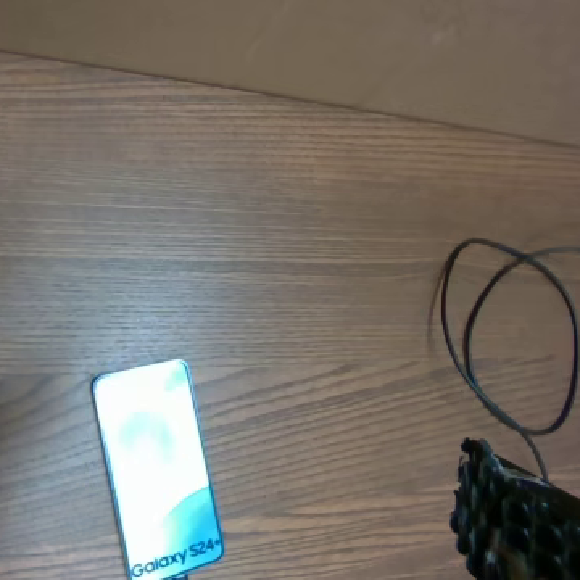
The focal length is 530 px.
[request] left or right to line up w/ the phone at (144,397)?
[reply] left
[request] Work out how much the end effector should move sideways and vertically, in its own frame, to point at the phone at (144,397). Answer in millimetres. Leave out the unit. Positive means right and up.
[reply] [-55, -178]
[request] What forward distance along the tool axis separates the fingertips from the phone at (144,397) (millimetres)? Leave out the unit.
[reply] 254
